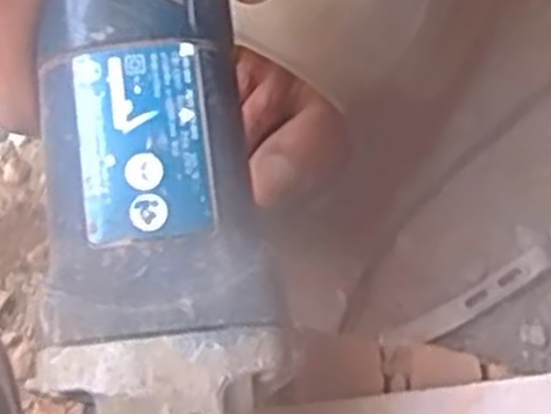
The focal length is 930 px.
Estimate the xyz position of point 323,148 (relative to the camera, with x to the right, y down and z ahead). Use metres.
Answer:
(0.020, -0.025, 0.407)

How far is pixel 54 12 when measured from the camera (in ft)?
0.905

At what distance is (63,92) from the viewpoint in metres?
0.265

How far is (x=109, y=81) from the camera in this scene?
263 millimetres

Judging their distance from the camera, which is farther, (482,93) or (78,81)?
(482,93)

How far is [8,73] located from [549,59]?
0.298m

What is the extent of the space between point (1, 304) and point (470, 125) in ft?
0.786

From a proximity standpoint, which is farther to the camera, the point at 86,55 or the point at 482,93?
the point at 482,93

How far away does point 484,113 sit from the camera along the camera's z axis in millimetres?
467

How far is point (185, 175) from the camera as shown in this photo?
0.259m

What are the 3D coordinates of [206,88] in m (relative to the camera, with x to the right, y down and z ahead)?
(-0.020, -0.034, 0.268)

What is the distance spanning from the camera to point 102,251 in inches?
9.94

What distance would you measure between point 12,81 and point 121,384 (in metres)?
0.102

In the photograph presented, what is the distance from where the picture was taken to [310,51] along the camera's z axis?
405 mm

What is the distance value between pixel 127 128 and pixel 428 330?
0.717 ft

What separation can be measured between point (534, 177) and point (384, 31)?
4.48 inches

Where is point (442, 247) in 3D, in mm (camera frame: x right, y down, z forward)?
(76, 19, 446)

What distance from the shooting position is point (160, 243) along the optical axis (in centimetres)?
25.4

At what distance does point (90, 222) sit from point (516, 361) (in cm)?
23.9

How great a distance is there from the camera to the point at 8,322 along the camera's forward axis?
1.383 feet
